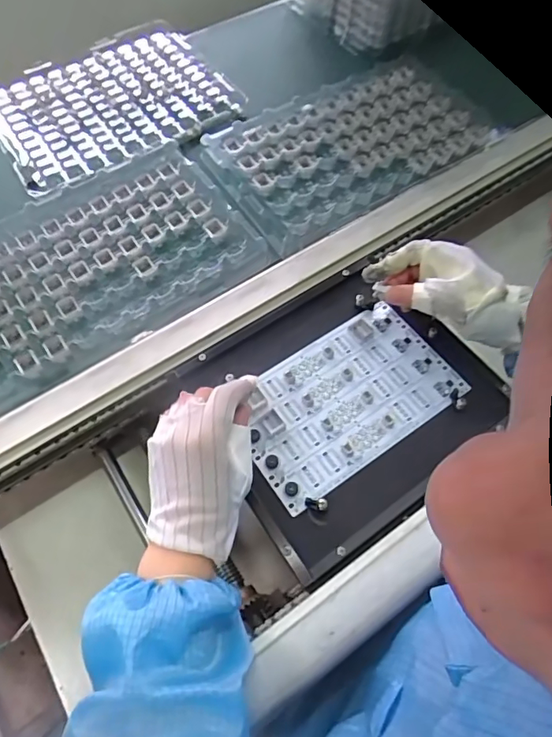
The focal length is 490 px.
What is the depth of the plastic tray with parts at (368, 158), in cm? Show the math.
Edge pixels: (243, 213), (460, 93)
Real span ≈ 31.1 cm
Span in pixels = √((460 − 243)² + (213 − 93)²) = 248 px
Depth = focal length × real span / span in pixels = 490 × 31.1 / 248 = 61.4 cm
